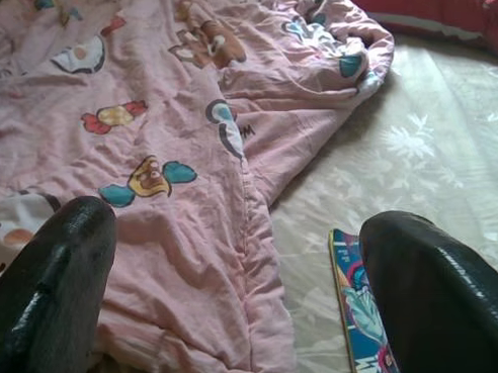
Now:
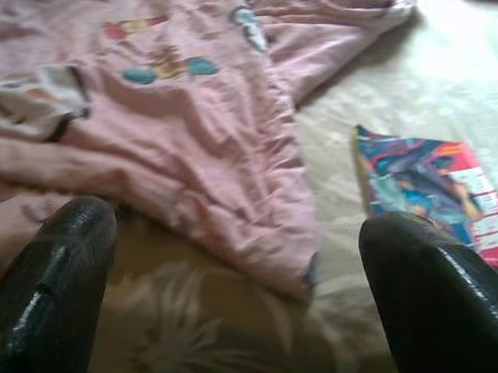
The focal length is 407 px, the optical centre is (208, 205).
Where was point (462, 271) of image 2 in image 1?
on the gripper
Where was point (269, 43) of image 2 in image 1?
[246, 135]
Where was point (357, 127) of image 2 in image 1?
[334, 231]
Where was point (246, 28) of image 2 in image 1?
[223, 127]
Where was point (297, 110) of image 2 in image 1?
[275, 209]
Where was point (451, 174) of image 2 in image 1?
hidden
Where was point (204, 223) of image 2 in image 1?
[187, 371]
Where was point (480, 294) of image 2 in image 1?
on the gripper
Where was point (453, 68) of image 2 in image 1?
[426, 141]
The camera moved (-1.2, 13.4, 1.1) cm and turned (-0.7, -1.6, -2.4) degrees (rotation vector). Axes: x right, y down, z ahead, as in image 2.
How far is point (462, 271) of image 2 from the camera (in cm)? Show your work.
In image 1: it moves with the camera, so can't triangulate
Estimated depth ≈ 6.7 cm
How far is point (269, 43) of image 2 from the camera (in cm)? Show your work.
In image 1: (246, 135)
Lens distortion: small
Corrected for the turn = (246, 135) rotated by (0.7, 1.6, 2.4) degrees = (261, 132)
Parallax in y = 132 − 43 = 89 px
Pixels from centre = 132 − 205 = -73 px
Depth = (focal length × move down − pixels from centre × move ahead) ÷ parallax = (407 × 13.4 − (-73) × 1.1) ÷ 89 = (5453.8 − (-80.3)) ÷ 89 = 5534.1 ÷ 89 = 62.2 cm
